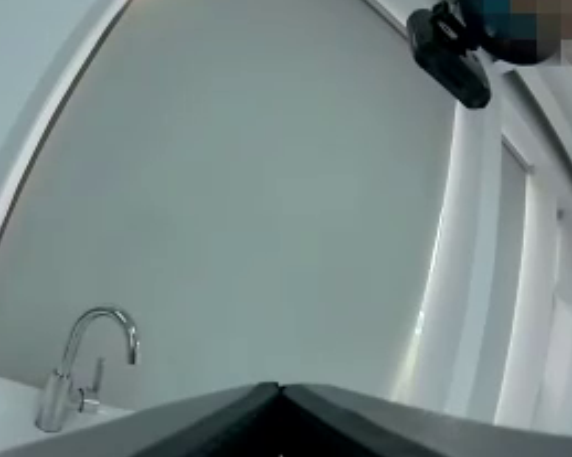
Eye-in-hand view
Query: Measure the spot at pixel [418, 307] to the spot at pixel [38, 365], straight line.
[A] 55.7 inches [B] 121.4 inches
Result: [A] 55.7 inches
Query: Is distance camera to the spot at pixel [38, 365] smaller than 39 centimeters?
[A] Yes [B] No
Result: [B] No
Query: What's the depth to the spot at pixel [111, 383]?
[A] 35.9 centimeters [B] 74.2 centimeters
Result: [B] 74.2 centimeters
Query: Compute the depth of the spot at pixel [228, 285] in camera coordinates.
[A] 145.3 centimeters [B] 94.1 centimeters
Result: [B] 94.1 centimeters
